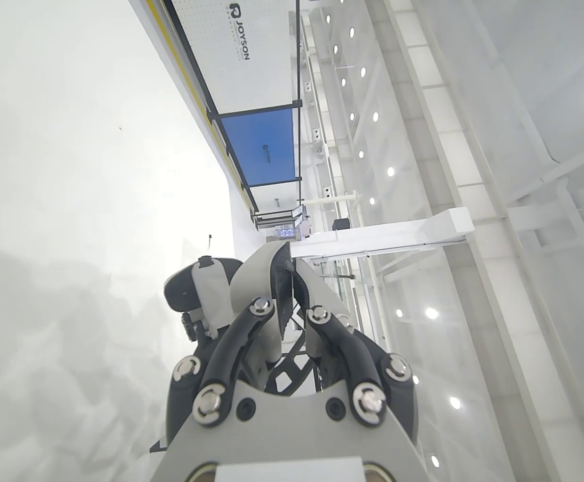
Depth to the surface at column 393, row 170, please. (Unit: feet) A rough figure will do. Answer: 12 feet.
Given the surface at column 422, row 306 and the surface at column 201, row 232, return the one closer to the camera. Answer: The surface at column 201, row 232.
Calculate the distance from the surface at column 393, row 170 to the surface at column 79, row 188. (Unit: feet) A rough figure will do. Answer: 14 feet.
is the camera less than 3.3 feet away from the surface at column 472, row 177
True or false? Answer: False.
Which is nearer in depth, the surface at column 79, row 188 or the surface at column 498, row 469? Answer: The surface at column 79, row 188.
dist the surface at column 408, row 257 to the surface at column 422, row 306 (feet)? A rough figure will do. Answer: 3 feet.
